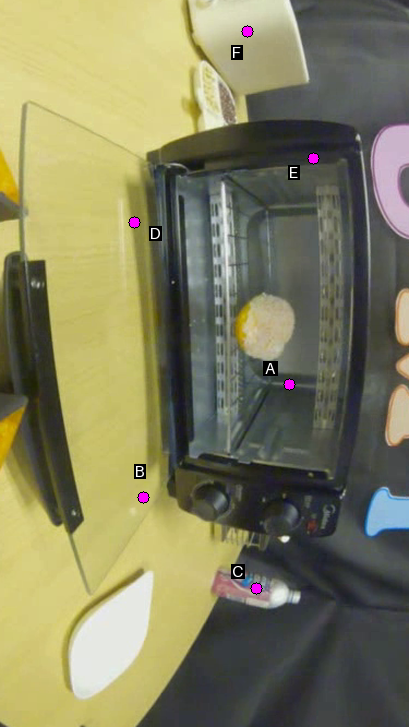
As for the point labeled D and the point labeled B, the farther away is the point labeled B.
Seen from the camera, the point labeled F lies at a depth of 31.3 centimetres.
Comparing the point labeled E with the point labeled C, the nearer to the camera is the point labeled E.
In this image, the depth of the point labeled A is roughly 49.1 centimetres.
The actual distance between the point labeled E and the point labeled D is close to 16.4 centimetres.
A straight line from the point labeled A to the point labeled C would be 41.0 centimetres long.
